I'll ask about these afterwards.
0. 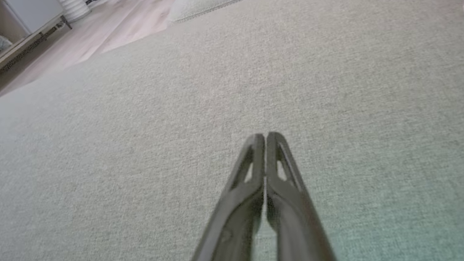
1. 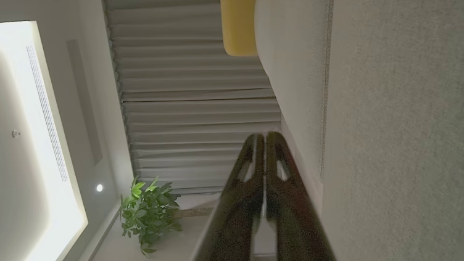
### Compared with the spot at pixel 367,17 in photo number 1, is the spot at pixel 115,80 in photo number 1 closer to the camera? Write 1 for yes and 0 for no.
0

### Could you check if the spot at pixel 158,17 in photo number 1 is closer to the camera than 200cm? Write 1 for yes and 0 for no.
0

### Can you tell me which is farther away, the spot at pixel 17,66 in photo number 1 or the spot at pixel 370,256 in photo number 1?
The spot at pixel 17,66 in photo number 1

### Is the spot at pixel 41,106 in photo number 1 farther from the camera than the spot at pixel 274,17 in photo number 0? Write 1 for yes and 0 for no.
1

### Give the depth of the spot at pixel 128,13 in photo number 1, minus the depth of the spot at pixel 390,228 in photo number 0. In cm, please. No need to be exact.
348cm

